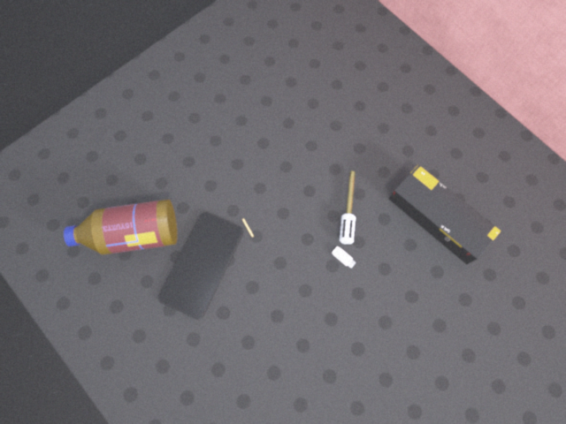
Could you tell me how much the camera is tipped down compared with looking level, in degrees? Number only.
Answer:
73
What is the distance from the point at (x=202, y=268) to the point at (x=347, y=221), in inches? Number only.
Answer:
9
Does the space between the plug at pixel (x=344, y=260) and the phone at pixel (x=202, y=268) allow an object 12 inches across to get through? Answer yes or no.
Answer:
no
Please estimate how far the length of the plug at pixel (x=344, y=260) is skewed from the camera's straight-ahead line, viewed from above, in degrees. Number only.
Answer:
49
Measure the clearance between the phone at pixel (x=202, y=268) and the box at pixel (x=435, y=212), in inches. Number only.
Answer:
10
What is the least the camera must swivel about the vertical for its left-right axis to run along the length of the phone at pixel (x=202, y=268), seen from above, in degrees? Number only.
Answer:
66
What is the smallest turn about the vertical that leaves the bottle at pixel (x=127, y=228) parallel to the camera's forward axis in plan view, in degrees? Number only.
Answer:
81
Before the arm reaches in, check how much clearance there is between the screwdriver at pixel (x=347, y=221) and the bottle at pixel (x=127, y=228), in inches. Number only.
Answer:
10
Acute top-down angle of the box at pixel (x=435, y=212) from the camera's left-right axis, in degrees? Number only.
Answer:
43
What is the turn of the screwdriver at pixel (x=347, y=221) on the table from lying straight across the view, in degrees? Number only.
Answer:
83
